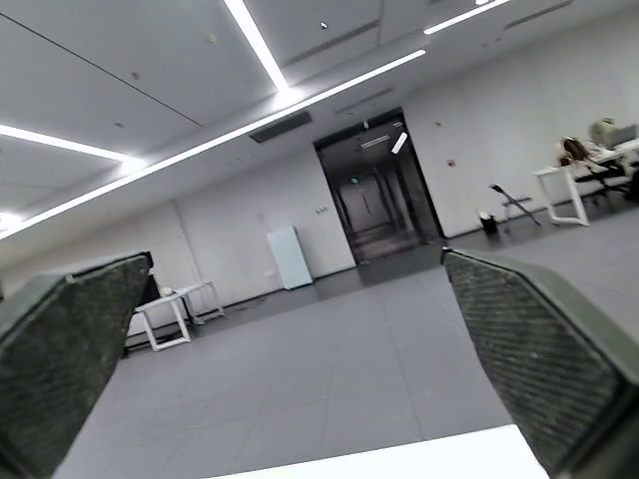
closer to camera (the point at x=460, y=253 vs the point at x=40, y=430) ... point at x=40, y=430
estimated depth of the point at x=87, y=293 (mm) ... 66
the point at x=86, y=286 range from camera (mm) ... 65
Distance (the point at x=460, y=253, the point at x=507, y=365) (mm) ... 30
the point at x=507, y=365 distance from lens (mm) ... 67
